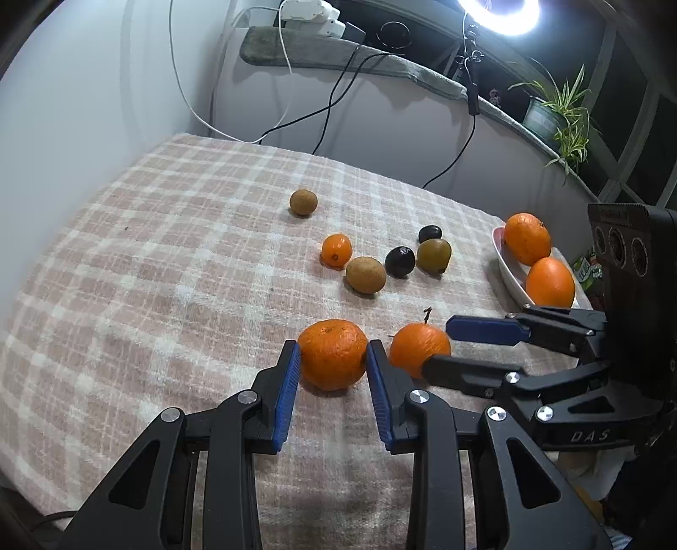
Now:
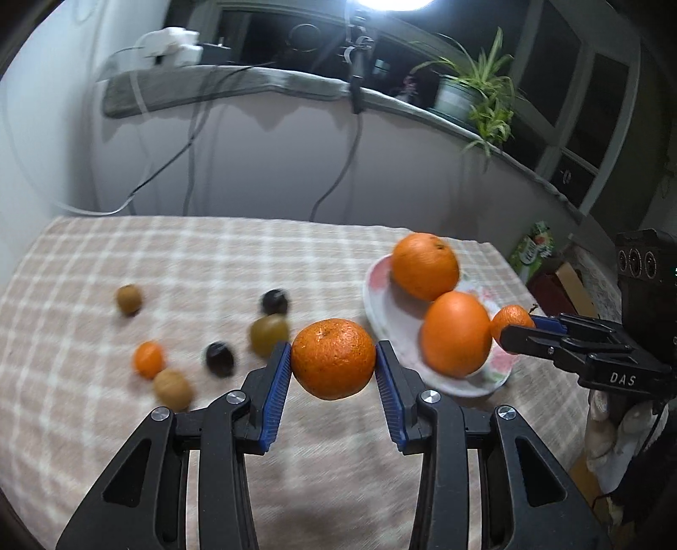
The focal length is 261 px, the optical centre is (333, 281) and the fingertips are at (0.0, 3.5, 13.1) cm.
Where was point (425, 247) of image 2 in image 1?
[532, 222]
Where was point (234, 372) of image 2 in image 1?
[408, 277]
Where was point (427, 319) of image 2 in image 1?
[531, 272]
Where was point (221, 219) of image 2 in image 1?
[365, 171]
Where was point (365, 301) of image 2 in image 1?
[495, 249]
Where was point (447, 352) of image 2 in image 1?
[545, 295]
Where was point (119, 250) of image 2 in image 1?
[273, 168]
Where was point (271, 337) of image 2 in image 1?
[440, 255]
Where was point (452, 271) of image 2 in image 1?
[548, 244]
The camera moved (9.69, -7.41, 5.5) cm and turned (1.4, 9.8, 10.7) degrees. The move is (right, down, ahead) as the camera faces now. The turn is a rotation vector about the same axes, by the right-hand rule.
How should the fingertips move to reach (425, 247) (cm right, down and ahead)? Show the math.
Match in image 1: (532, 222)
Lens distortion: too large to triangulate
Estimated depth ≈ 22.9 cm
Right of the camera ≈ 8.5 cm
Down from the camera ≈ -3.1 cm
Offset = (right, down, depth) - fingertips = (8.5, -3.1, 22.9) - (0.0, 3.5, 13.1) = (8.5, -6.6, 9.8) cm
Between the fingers? no
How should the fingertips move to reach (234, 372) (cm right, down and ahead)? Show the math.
Match in image 1: (408, 277)
Lens distortion: too large to triangulate
Estimated depth ≈ 17.4 cm
Right of the camera ≈ -7.3 cm
Down from the camera ≈ 6.7 cm
Offset = (right, down, depth) - fingertips = (-7.3, 6.7, 17.4) - (0.0, 3.5, 13.1) = (-7.3, 3.2, 4.3) cm
Between the fingers? no
